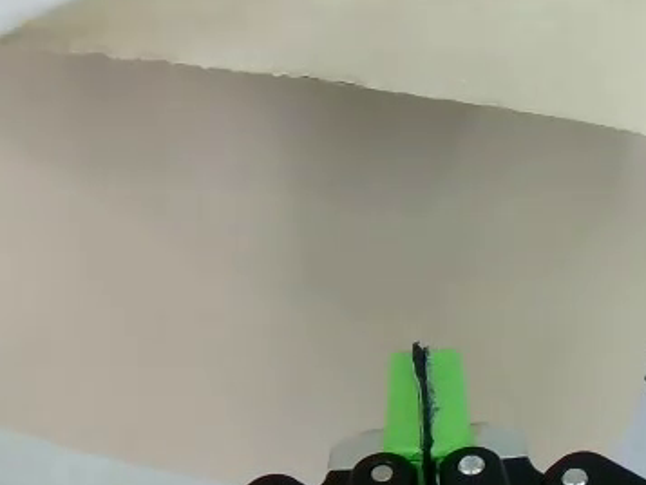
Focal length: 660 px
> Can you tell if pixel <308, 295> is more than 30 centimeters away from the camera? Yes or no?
yes
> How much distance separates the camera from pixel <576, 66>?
The depth at pixel <576, 66> is 24.2 centimeters.
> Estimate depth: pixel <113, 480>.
From the viewpoint of this photo, pixel <113, 480> is 169.3 centimeters away.
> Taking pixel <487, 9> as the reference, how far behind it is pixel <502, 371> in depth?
Compared with pixel <487, 9>, pixel <502, 371> is farther from the lens by 22.4 centimeters.
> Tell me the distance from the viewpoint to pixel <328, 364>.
Pixel <328, 364> is at a depth of 47.6 centimeters.
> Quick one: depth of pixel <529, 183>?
Pixel <529, 183> has a depth from the camera of 41.3 centimeters.
